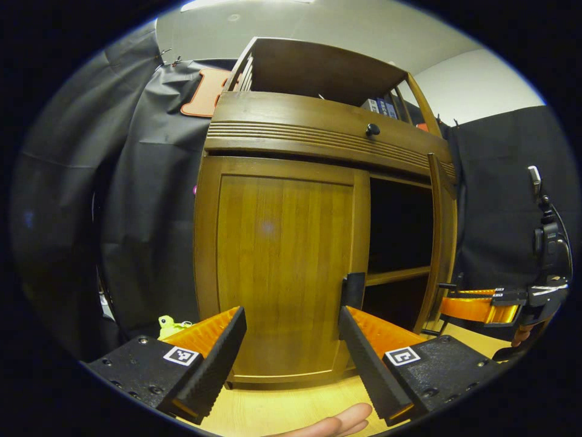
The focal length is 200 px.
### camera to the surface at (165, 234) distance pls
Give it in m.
0.53 m

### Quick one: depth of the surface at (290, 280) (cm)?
27 cm

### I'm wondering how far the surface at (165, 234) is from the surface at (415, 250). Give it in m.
0.77 m

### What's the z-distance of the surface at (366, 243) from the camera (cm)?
29 cm

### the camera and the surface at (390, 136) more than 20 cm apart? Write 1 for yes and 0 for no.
1

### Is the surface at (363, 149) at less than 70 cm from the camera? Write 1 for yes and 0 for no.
1

